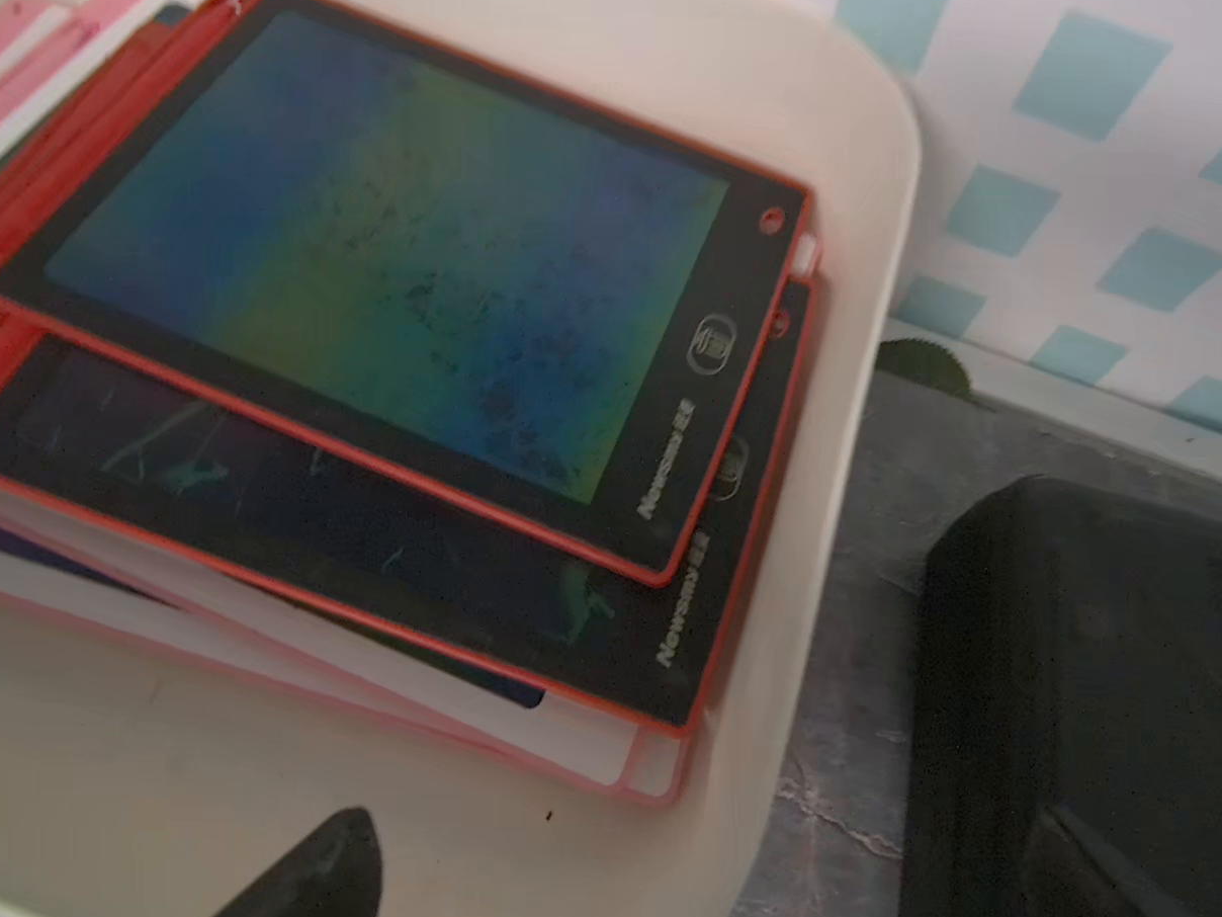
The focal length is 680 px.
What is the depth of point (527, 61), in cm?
24.8
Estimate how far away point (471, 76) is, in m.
0.242
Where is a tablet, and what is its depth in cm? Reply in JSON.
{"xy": [460, 277], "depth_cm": 21.0}
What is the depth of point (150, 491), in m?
0.184
